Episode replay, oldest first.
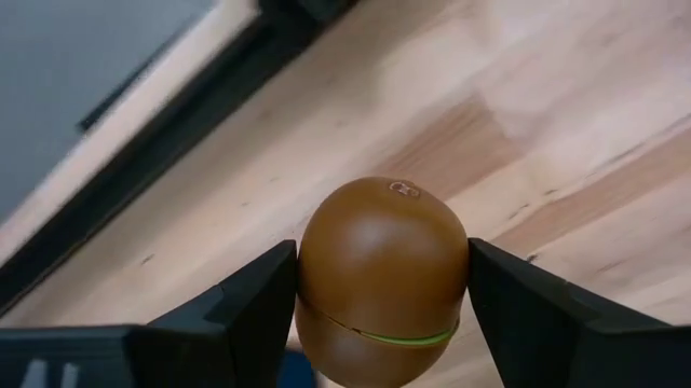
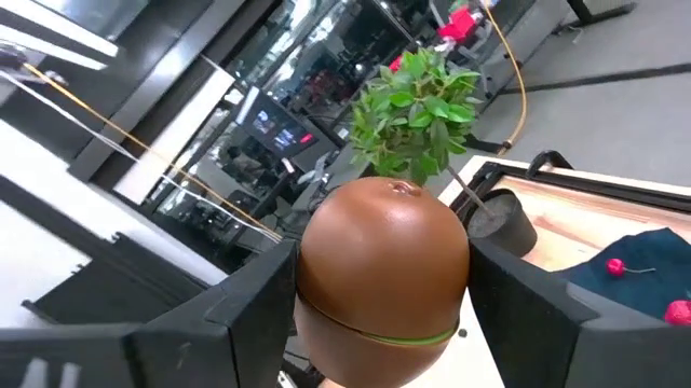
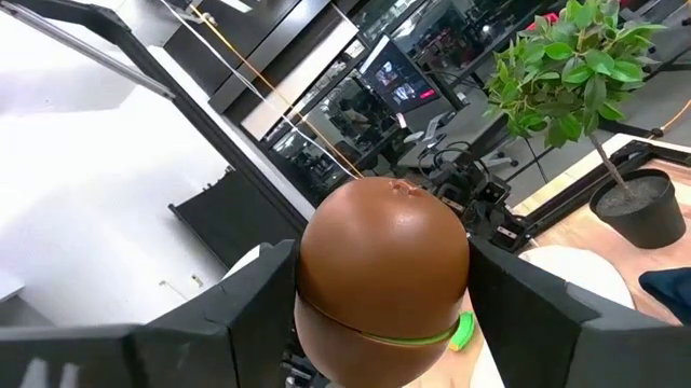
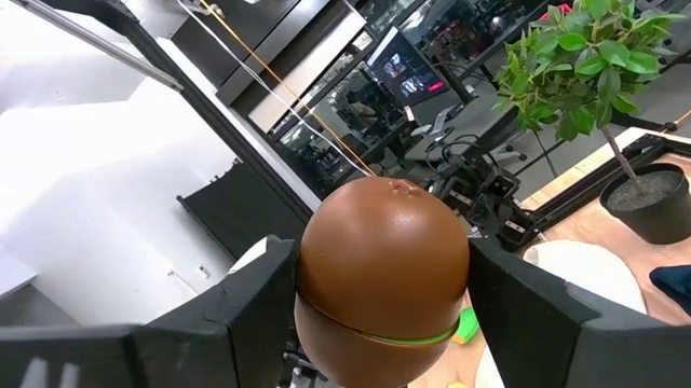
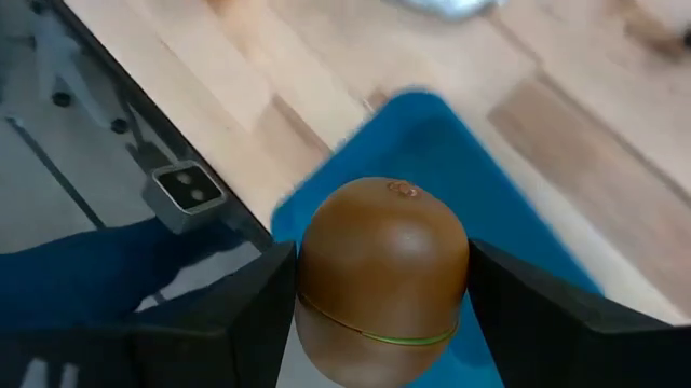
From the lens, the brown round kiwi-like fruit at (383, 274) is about 9.1 cm away.
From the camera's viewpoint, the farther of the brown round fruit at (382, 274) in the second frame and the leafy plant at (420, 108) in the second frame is the leafy plant.
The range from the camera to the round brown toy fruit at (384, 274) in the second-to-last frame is 9.0 cm.
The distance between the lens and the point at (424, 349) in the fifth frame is 9.7 cm.
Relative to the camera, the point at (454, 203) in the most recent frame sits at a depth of 23.0 cm.
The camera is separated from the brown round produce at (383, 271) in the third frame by 9.0 cm.
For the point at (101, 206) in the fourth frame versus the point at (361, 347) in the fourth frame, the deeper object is the point at (101, 206) in the fourth frame.
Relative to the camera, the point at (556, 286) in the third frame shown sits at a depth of 7.3 cm.
